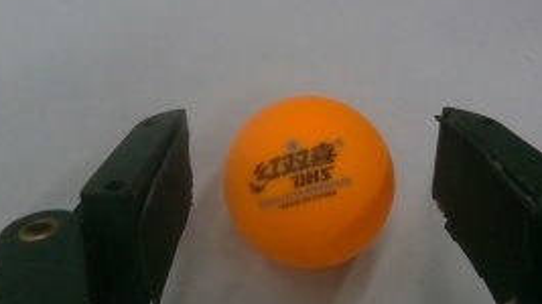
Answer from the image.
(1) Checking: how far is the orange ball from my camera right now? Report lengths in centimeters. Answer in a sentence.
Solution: The orange ball sits about 8.7 centimetres away.
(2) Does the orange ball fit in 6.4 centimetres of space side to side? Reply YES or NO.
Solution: YES
